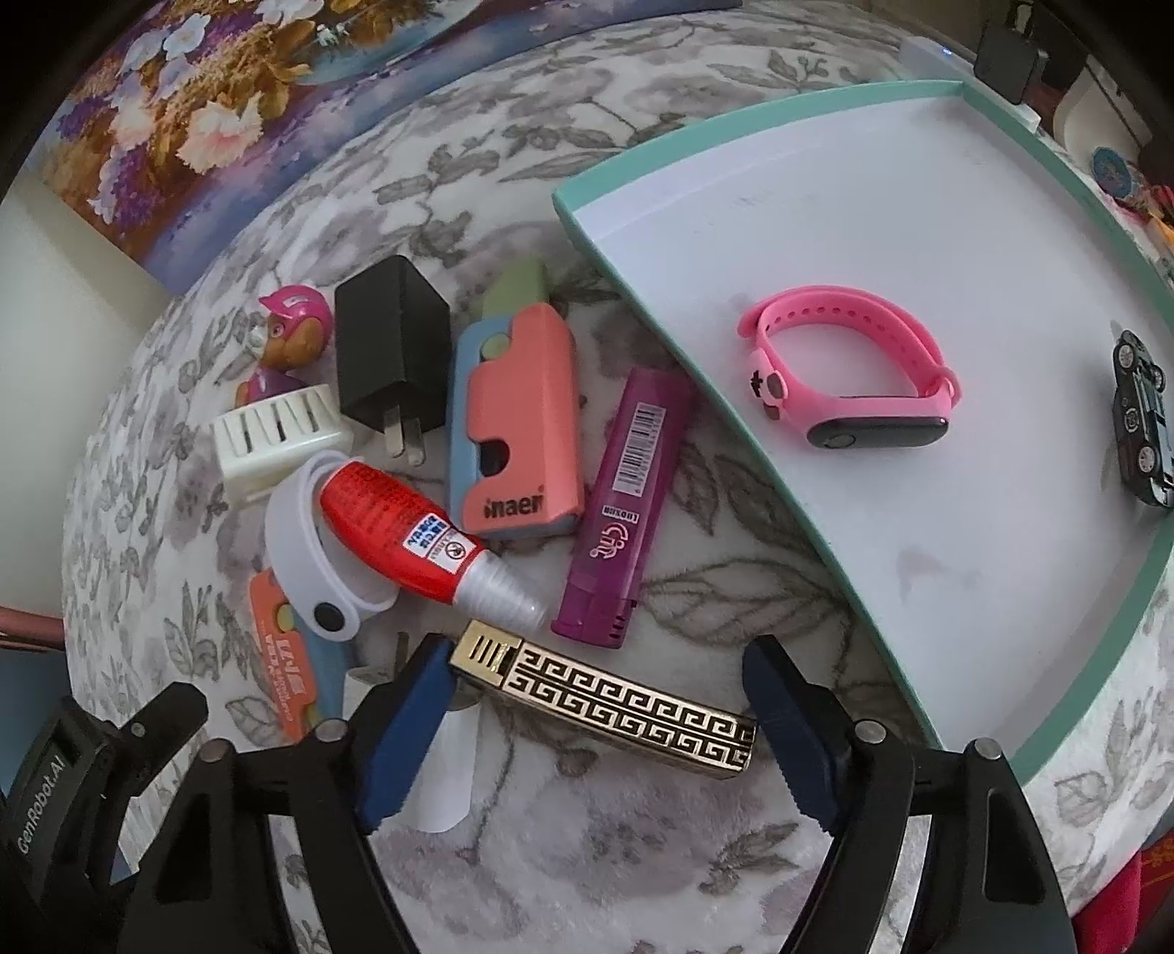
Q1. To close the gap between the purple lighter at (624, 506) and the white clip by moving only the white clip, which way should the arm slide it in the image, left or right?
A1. right

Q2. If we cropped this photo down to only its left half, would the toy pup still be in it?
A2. yes

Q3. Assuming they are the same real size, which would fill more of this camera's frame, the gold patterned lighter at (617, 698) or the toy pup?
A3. the gold patterned lighter

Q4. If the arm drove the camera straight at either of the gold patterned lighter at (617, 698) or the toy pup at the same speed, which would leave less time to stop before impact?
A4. the gold patterned lighter

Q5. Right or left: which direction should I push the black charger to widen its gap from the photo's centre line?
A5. left

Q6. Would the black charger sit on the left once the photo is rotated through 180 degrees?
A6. no

